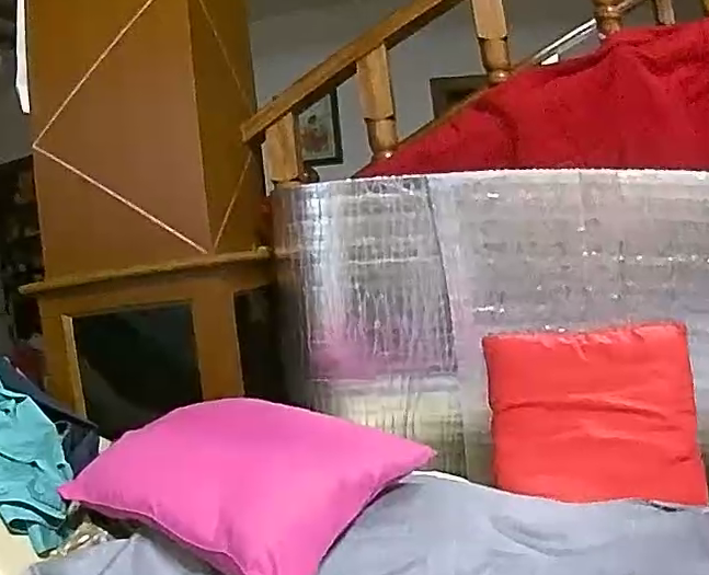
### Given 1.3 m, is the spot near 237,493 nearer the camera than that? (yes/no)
Yes

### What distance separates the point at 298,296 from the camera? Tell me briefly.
Approximately 1.38 m.

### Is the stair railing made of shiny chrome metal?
No, it looks like wood.

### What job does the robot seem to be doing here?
It isn't clear, but it may be arranging or picking up cushions.

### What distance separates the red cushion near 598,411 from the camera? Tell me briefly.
The red cushion near 598,411 sits about 1.15 m away.

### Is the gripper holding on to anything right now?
Nothing that can be seen; no gripper is in view.

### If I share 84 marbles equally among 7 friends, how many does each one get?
Each friend gets 12 marbles.

